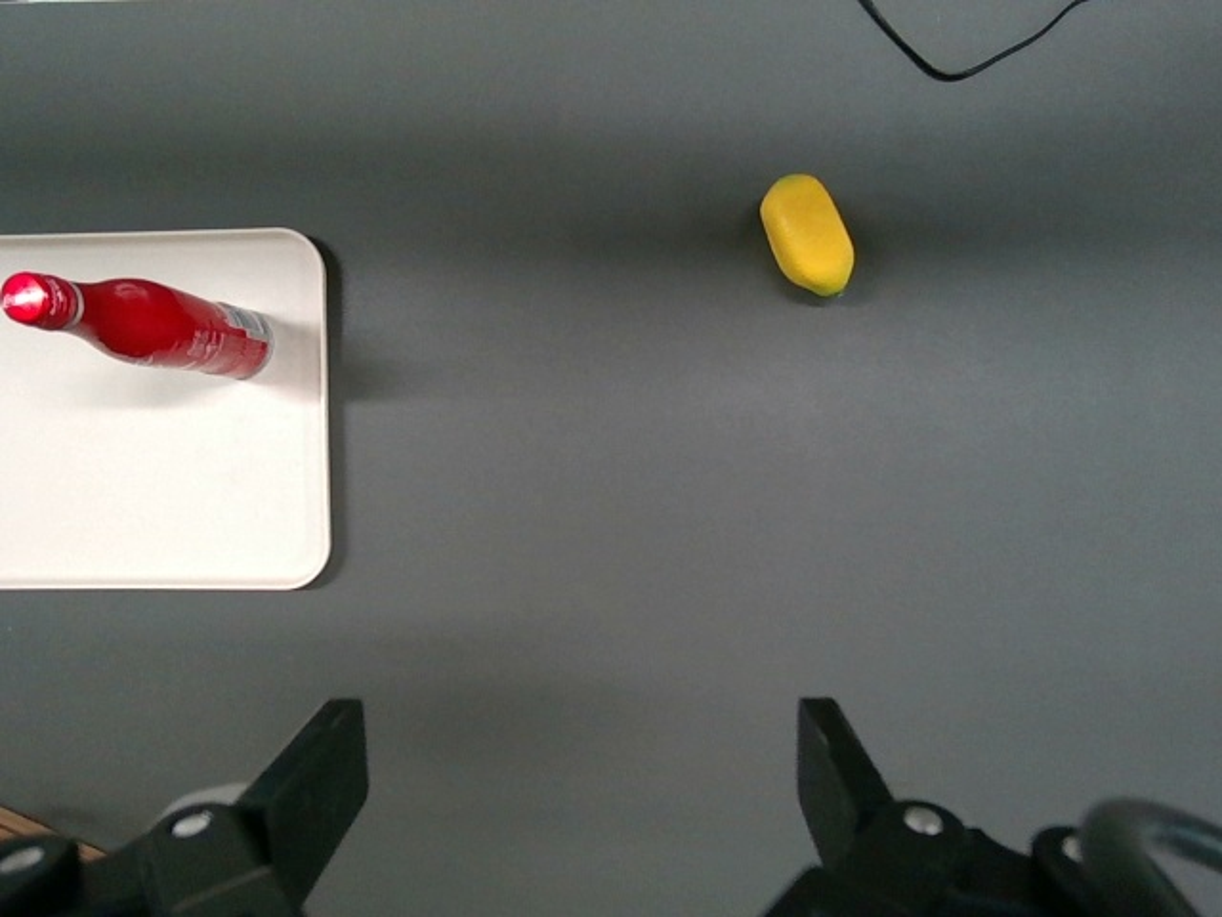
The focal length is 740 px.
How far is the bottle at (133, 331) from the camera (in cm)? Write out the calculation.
True size ~ 4.9 cm
Opposite edges: (128, 362), (144, 279)
Size in the image = sqrt((144 - 128)**2 + (362 - 279)**2) = 85 px
Depth = focal length * true size / size in the image = 740 * 4.9 / 85 = 42.7 cm
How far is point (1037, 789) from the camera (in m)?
0.533
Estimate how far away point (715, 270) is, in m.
0.534
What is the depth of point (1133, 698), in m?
0.529
